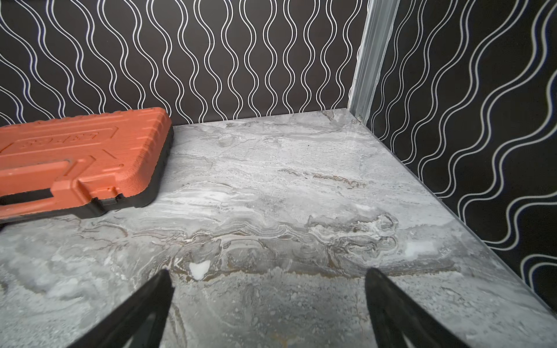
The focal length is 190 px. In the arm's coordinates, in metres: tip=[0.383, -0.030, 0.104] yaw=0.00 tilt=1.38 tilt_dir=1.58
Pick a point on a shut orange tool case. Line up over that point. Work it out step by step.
Shut orange tool case: at (75, 159)
Spot straight below the gripper: (274, 342)
Gap right in the image ≈ -0.244 m
Gap up in the image ≈ 0.151 m
Image right, in the arm's axes = (cos(yaw), sin(yaw)) = (cos(0.00), sin(0.00)) = (1.000, 0.000)
Image up, in the arm's axes = (-sin(yaw), cos(yaw)) = (0.000, 1.000)
Move = gap right × image right + gap up × image up = -0.244 × (1.000, 0.000) + 0.151 × (0.000, 1.000) = (-0.244, 0.151) m
New position = tip + move = (0.383, -0.030) + (-0.244, 0.151) = (0.139, 0.121) m
Length of the move = √((-0.244)² + 0.151²) = 0.287 m
Lined up to begin with (within 0.02 m)? 0.287 ≥ 0.02, so no
